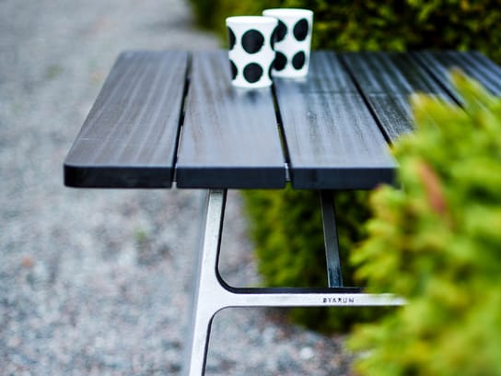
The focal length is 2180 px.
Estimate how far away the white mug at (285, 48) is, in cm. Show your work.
Edges: (287, 8), (287, 78)
Real size ≈ 10.8 cm
Size in pixels = 78 - 8 = 70 px
Depth = focal length · real size / size in pixels = 2180 · 10.8 / 70 = 336.3 cm
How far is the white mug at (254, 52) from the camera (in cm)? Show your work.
Edges: (250, 16), (250, 89)
Real size ≈ 11.2 cm
Size in pixels = 89 - 16 = 73 px
Depth = focal length · real size / size in pixels = 2180 · 11.2 / 73 = 334.5 cm
